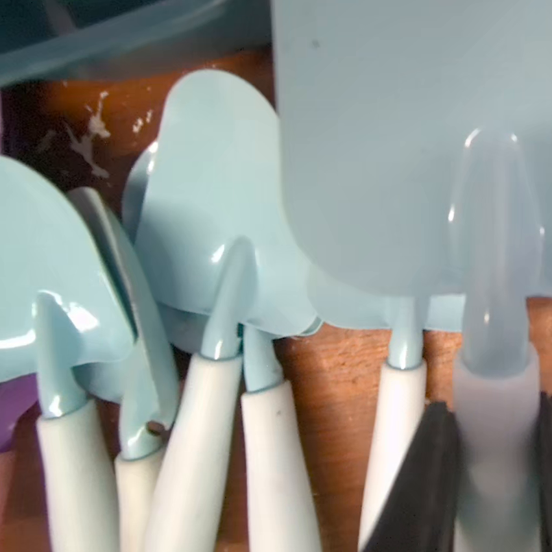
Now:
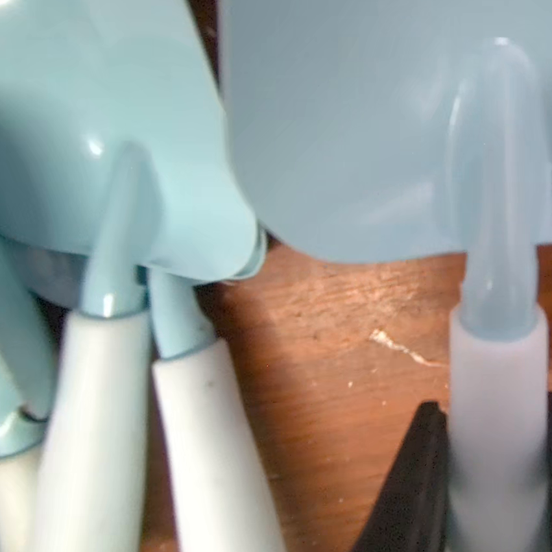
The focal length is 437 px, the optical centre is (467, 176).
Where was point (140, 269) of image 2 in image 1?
[239, 326]
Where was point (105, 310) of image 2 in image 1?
[215, 354]
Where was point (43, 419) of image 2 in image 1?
[166, 431]
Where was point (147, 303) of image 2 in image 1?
[241, 351]
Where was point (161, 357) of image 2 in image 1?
[247, 390]
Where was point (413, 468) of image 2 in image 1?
on the gripper
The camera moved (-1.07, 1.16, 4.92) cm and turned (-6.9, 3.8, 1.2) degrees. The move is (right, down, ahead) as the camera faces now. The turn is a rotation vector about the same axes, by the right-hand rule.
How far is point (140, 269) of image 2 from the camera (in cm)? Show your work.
Same point in image 1: (239, 326)
Lens distortion: small, but non-square pixels can throw off triangulation
Estimated depth ≈ 10.9 cm
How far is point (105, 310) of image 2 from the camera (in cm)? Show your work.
Same point in image 1: (215, 354)
Lens distortion: small, but non-square pixels can throw off triangulation
Estimated depth ≈ 10.5 cm
